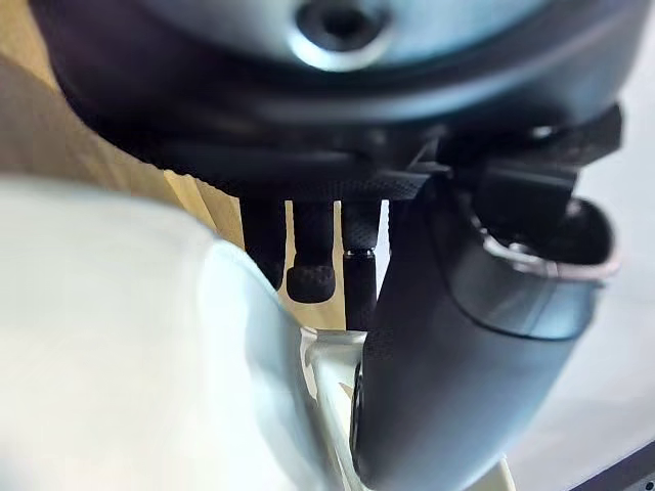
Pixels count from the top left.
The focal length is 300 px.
* **sensor-to-point (173,338) distance:** 8 cm.
* **sensor-to-point (216,317) distance:** 9 cm.
* **sensor-to-point (521,338) distance:** 4 cm.
* **sensor-to-point (165,291) distance:** 8 cm.
* **sensor-to-point (163,177) distance:** 15 cm.
* **sensor-to-point (317,246) distance:** 12 cm.
* **depth at point (238,441):** 8 cm.
* **measured distance point (163,177) to point (521,338):** 17 cm.
